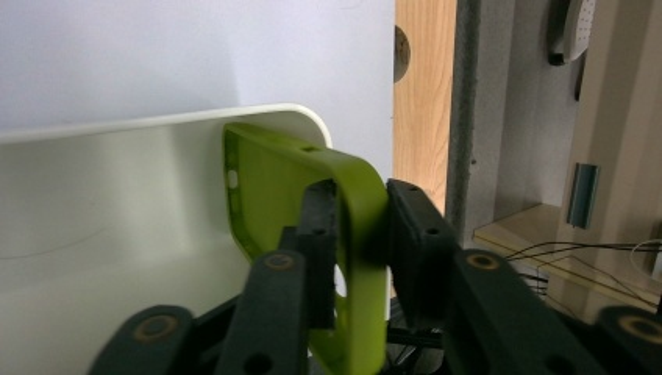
Input: At what distance from the camera does the bin at 117,235 appear? In millimeters, please. A rough figure will do. Spell it out.
Output: One hundred ninety-four millimetres
Input: Between the spot at 545,286 and the spot at 372,78, what's closest to the camera?
Output: The spot at 372,78
Input: When you look at this picture and think about how far things are from the camera, which would you say is nearer, the spot at 33,221 or the spot at 565,96?
Output: The spot at 33,221
Input: Camera distance of the spot at 622,96? In millimeters, please. A rough figure will do. Spell it out.
Output: Nine hundred seventy-three millimetres
Input: Compare the depth of the spot at 642,60 and the spot at 528,178; which is closer to the camera?
Output: The spot at 642,60
Input: Find the real distance, not the image one, between the spot at 565,96 and the bin at 117,235. In millimeters, please. A rough figure will do. Spell it out.
Output: One thousand nine hundred seventy-three millimetres
